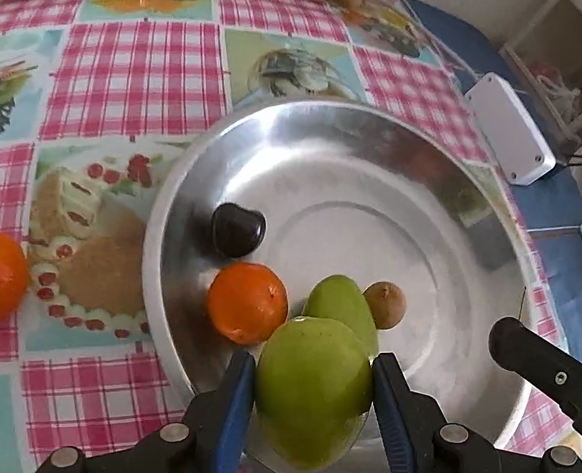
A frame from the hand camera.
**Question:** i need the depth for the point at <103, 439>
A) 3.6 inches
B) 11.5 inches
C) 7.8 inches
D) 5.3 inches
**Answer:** D

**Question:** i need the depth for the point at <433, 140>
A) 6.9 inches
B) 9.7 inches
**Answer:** B

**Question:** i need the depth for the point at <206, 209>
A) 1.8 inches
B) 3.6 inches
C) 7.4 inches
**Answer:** C

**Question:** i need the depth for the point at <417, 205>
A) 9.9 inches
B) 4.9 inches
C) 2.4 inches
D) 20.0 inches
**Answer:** A

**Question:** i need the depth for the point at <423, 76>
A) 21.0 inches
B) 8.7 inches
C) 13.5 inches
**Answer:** C

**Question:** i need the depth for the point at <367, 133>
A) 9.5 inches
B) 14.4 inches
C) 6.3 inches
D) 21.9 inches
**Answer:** A

